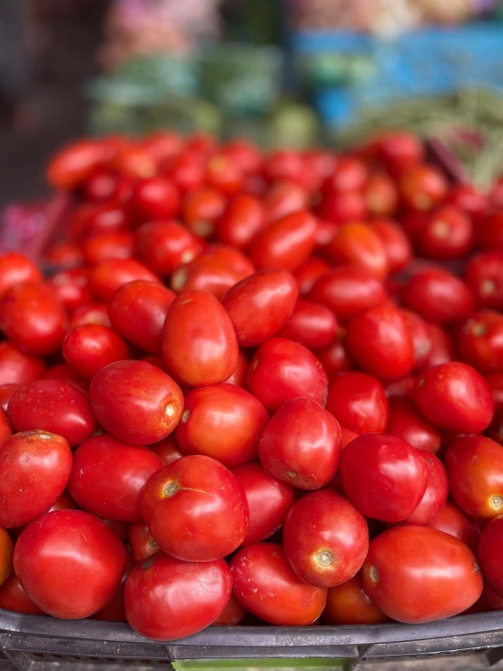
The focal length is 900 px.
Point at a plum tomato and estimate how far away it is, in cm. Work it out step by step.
Location: (420, 575)
Endpoints: (363, 565), (482, 584)
Size in the image = sqrt((482 - 363)^2 + (584 - 565)^2) = 121 px
True size: about 6.6 cm
Depth = focal length * true size / size in the image = 900 * 6.6 / 121 = 49.1 cm
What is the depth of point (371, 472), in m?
0.489
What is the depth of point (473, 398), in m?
0.555
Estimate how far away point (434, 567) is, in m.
0.490
